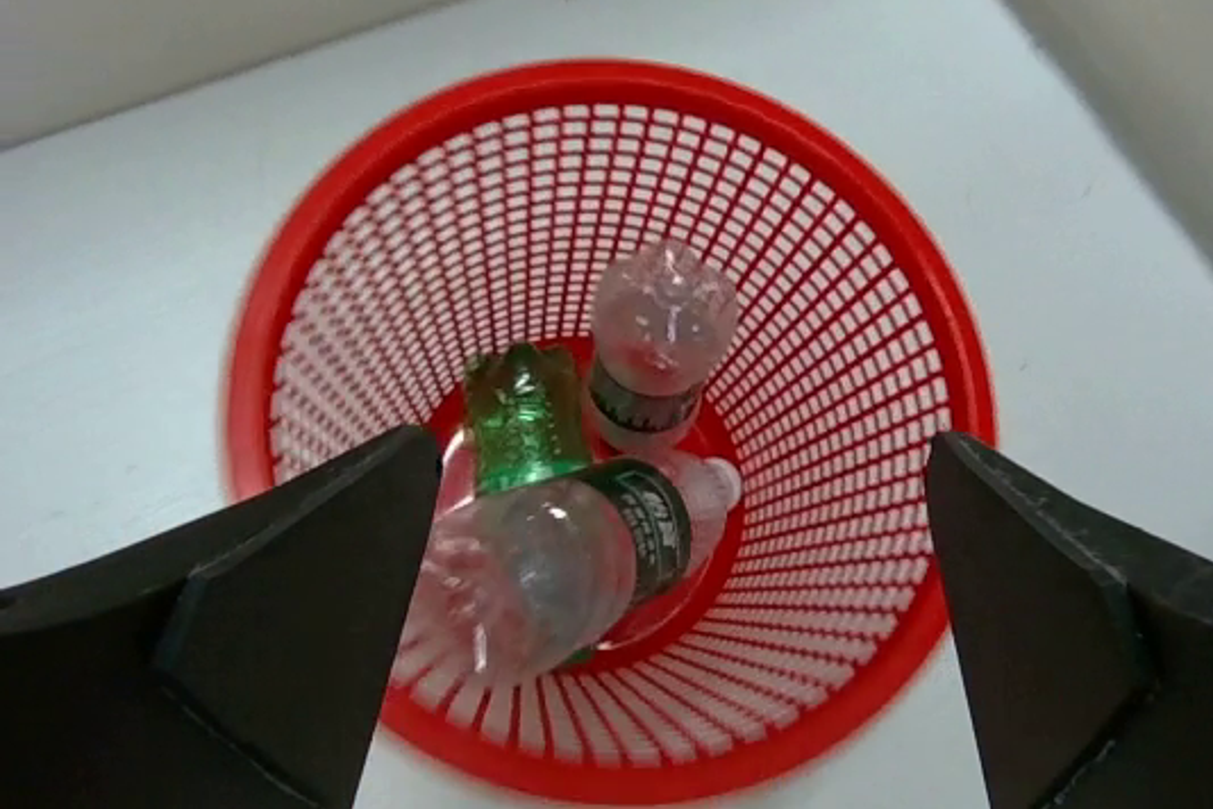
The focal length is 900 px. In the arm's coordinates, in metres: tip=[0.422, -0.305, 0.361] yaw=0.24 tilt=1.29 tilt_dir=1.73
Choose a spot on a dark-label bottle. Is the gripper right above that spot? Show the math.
Dark-label bottle: at (659, 330)
Where the gripper would land: (520, 634)
Gap right in the picture ≈ 0.036 m
Gap up in the picture ≈ 0.108 m
Picture right, in the arm's axes = (cos(yaw), sin(yaw)) = (cos(0.24), sin(0.24)) = (0.971, 0.238)
Picture up, in the arm's axes = (-sin(yaw), cos(yaw)) = (-0.238, 0.971)
Move = gap right * picture right + gap up * picture up = 0.036 * (0.971, 0.238) + 0.108 * (-0.238, 0.971) = (0.009, 0.113) m
Goal = tip + move = (0.422, -0.305) + (0.009, 0.113) = (0.431, -0.192) m
Length of the move = sqrt(0.009^2 + 0.113^2) = 0.113 m
Lined up (within 0.02 m)? 0.113 >= 0.02, so no
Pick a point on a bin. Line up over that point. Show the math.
Bin: at (852, 342)
Where the gripper would land: (520, 634)
Gap right in the picture ≈ 0.136 m
Gap up in the picture ≈ 0.128 m
Picture right, in the arm's axes = (cos(yaw), sin(yaw)) = (cos(0.24), sin(0.24)) = (0.971, 0.238)
Picture up, in the arm's axes = (-sin(yaw), cos(yaw)) = (-0.238, 0.971)
Move = gap right * picture right + gap up * picture up = 0.136 * (0.971, 0.238) + 0.128 * (-0.238, 0.971) = (0.102, 0.157) m
Goal = tip + move = (0.422, -0.305) + (0.102, 0.157) = (0.524, -0.148) m
Length of the move = sqrt(0.102^2 + 0.157^2) = 0.187 m
Lined up before the move (within 0.02 m)? 0.187 >= 0.02, so no
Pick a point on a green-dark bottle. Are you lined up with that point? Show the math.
Green-dark bottle: at (525, 416)
Where the gripper would land: (520, 634)
Gap right in the picture ≈ -0.010 m
Gap up in the picture ≈ 0.096 m
Picture right, in the arm's axes = (cos(yaw), sin(yaw)) = (cos(0.24), sin(0.24)) = (0.971, 0.238)
Picture up, in the arm's axes = (-sin(yaw), cos(yaw)) = (-0.238, 0.971)
Move = gap right * picture right + gap up * picture up = -0.010 * (0.971, 0.238) + 0.096 * (-0.238, 0.971) = (-0.033, 0.091) m
Goal = tip + move = (0.422, -0.305) + (-0.033, 0.091) = (0.389, -0.214) m
Length of the move = sqrt((-0.033)^2 + 0.091^2) = 0.097 m
Lined up (within 0.02 m)? 0.097 >= 0.02, so no
